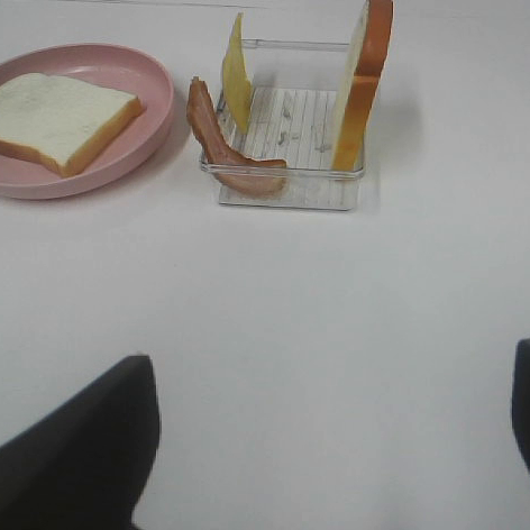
(1) Along the approach vector, what's the offset from the TCP to the yellow cheese slice seen at (235, 83) (inches)? Leave out the unit.
Solution: 17.4
(2) Tell me whether the yellow cheese slice seen at (235, 83) is left or right of the end effector.
Solution: left
